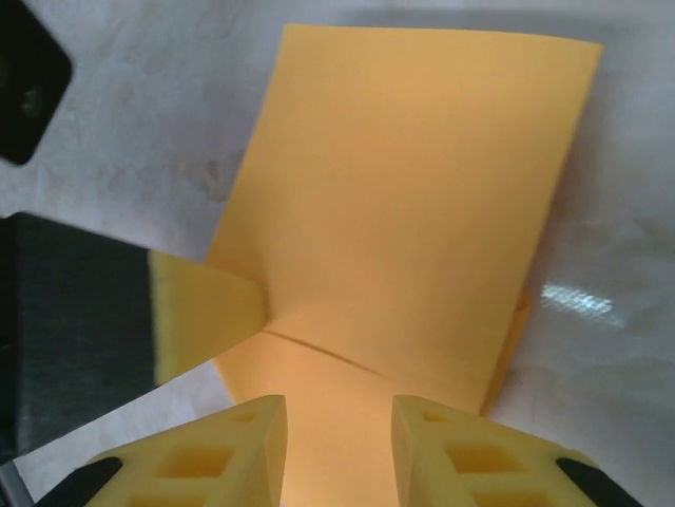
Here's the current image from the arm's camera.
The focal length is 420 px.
The estimated depth of the sheet seen at (411, 190) from the camera is 12.5 cm.
The estimated depth of the surface at (374, 217) from the camera is 13.1 cm.
The depth of the surface at (185, 457) is 7.0 cm.
Of the surface at (655, 439) and the surface at (161, 456), the lower depth value goes to the surface at (161, 456).
Between the surface at (164, 147) and the surface at (406, 244), the one more in the foreground is the surface at (406, 244).
